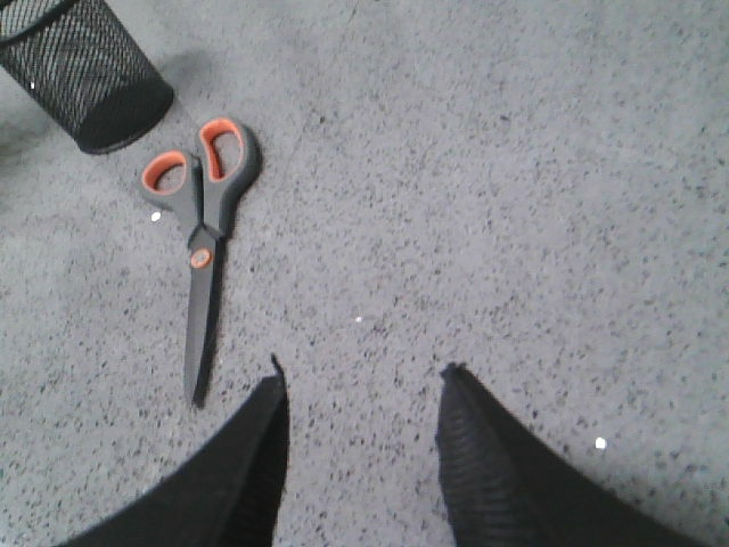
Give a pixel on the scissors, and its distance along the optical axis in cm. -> <204, 245>, 30.3 cm
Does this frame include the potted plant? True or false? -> false
